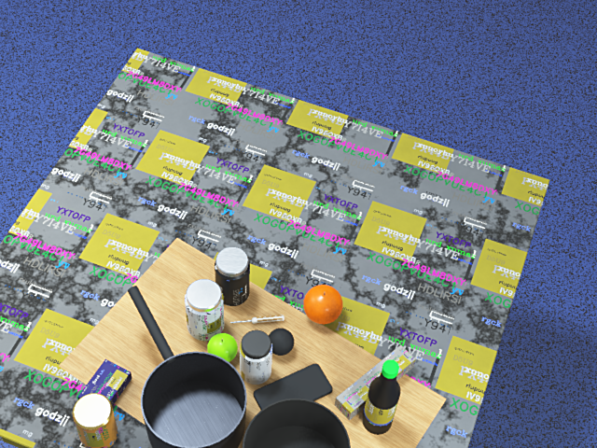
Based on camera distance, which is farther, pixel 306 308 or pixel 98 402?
pixel 306 308

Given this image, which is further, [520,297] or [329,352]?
[520,297]

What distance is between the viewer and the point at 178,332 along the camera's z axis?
2.082 m

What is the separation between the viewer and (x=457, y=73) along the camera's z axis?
3.608m

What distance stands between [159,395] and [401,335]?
0.524 m

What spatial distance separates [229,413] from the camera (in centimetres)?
197.6

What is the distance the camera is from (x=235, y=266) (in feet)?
6.660

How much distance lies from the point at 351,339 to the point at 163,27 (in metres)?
1.958

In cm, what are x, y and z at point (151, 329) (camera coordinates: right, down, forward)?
(-28.8, 20.8, 194.0)

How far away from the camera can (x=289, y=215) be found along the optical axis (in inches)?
89.58

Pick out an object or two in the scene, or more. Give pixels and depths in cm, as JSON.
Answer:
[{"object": "box", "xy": [359, 388], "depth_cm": 198.4}, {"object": "pot", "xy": [190, 395], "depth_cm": 199.5}]

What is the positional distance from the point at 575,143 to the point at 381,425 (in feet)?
6.006

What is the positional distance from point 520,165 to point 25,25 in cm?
186.1

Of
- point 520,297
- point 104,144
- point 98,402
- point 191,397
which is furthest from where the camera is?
point 520,297

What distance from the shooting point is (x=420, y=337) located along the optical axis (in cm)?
210.3

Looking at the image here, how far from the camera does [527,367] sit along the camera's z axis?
9.558 ft

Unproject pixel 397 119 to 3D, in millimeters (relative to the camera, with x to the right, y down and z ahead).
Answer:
(347, -364, 3461)

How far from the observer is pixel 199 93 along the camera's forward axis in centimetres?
248.3
